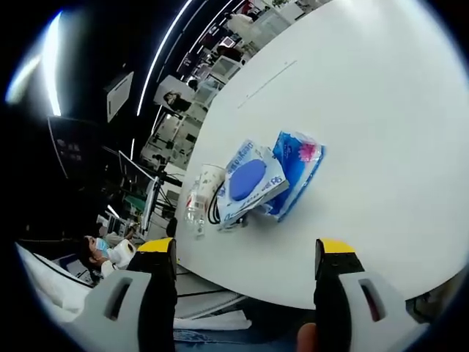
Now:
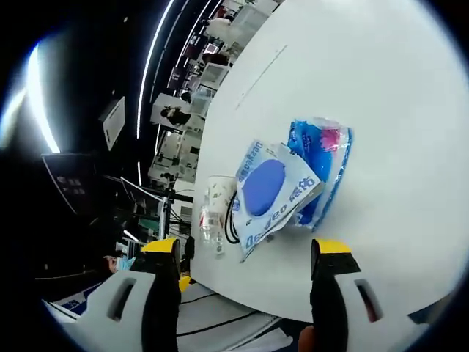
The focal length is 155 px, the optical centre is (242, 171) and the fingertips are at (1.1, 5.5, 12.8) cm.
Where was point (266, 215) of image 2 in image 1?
[243, 200]
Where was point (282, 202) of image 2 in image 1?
[256, 191]
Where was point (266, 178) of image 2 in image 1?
[249, 173]
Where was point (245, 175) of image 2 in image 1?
[233, 169]
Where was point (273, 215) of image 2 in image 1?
[248, 199]
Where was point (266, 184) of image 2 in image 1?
[248, 178]
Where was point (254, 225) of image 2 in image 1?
[232, 207]
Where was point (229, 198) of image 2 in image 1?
[217, 186]
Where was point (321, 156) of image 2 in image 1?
[296, 164]
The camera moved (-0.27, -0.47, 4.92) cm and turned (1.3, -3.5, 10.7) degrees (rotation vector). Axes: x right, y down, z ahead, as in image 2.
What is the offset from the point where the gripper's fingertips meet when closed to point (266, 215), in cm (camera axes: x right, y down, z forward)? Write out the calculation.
In image 1: (243, 200)
Lens distortion: too large to triangulate
Depth by eye ≈ 15.5 cm
Right of the camera = (x − centre x) × depth / focal length = (266 − 242) × 15.5 / 155 = 2.4 cm
Down from the camera = (y − centre y) × depth / focal length = (215 − 171) × 15.5 / 155 = 4.4 cm
From the fingertips = (right, down, depth) − fingertips = (2.4, 4.4, 15.5) − (1.1, 5.5, 12.8) = (1.3, -1.1, 2.7) cm
Between the fingers? no
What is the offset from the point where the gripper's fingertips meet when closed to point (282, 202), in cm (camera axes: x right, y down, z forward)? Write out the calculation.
In image 1: (256, 191)
Lens distortion: small
Corrected for the turn = (256, 191) rotated by (-1.3, 3.5, -10.7) degrees = (269, 191)
Disparity in x = 269 − 282 = -13 px
Pixels from centre = 269 − 242 = 27 px
Depth = (focal length × move right − pixels from centre × move ahead) / disparity = (155 × (-0.27) − 27 × 4.92) / (-13) = (-41.85 − 132.84) / (-13) = -174.69 / (-13) = 13.4 cm
Right of the camera ≈ 3.6 cm
Down from the camera ≈ 2.8 cm
From the fingertips = (right, down, depth) − fingertips = (3.6, 2.8, 13.4) − (1.1, 5.5, 12.8) = (2.5, -2.7, 0.6) cm
Between the fingers? no
